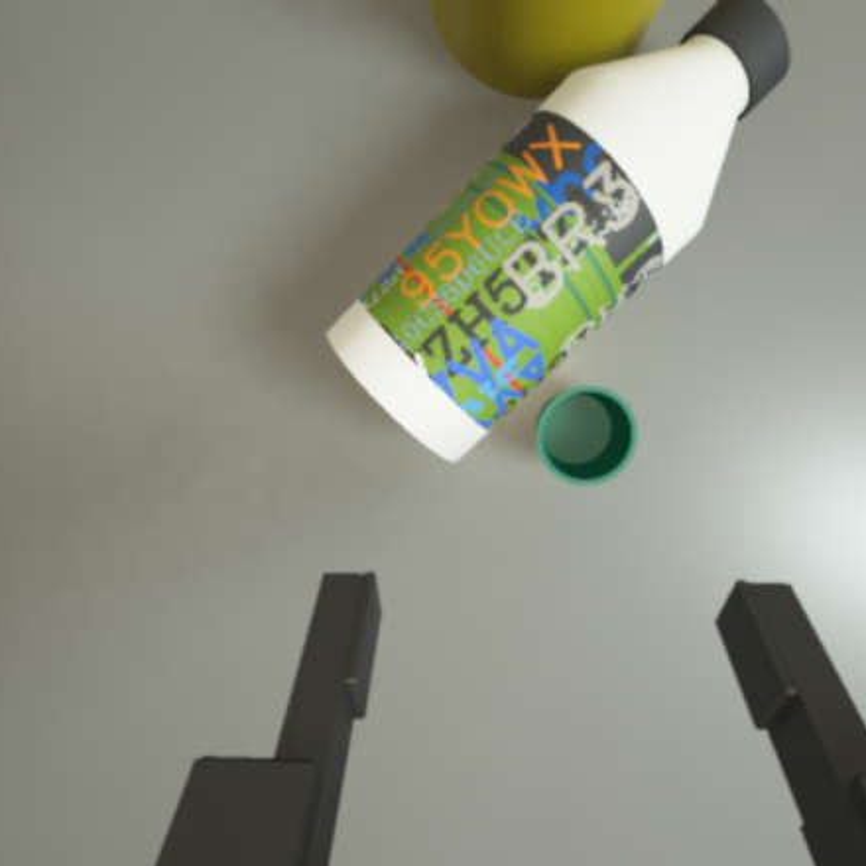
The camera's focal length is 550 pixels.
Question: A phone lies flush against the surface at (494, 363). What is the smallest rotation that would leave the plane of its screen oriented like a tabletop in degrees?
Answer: 31°.

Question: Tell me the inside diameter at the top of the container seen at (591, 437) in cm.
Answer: 3 centimetres.

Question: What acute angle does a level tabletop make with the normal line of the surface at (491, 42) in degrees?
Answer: 1°.

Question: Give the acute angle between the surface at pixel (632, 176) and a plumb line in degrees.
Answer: 79°.

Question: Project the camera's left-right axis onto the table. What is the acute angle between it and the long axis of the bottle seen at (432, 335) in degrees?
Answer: 44°.

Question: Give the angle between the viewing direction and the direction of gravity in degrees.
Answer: 8°.

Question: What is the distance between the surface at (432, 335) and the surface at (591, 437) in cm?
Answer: 9 centimetres.

